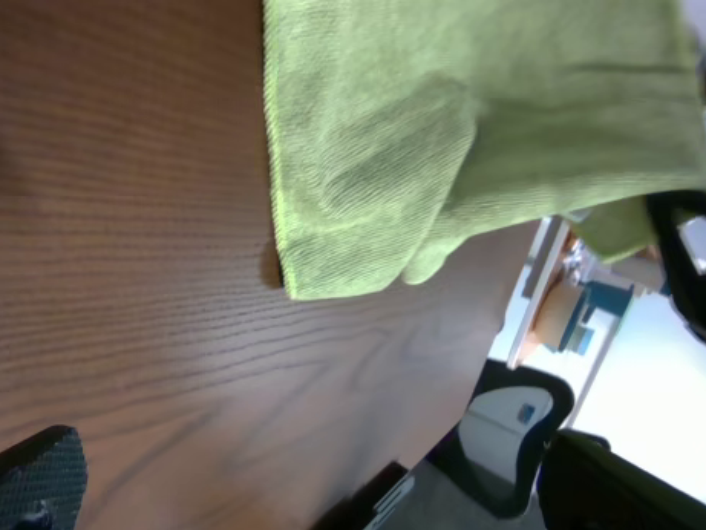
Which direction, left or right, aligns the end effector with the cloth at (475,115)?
Right

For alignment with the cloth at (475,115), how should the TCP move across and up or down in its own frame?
Right 4.1 inches, up 1.1 inches

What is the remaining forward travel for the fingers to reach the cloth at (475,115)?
9.7 inches

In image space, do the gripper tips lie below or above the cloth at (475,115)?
Below

